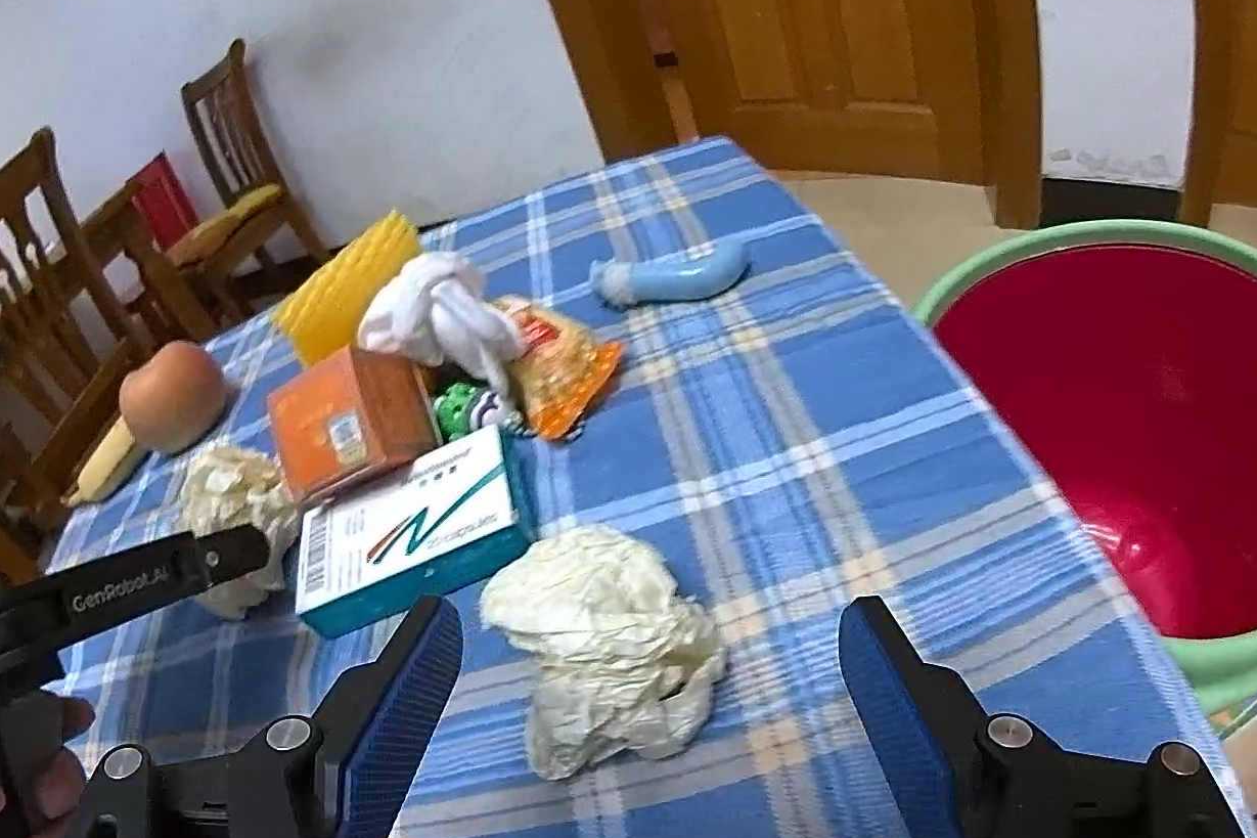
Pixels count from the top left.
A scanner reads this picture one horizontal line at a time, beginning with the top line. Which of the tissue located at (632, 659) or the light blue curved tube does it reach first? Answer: The light blue curved tube.
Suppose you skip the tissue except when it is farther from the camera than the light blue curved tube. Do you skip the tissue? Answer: Yes.
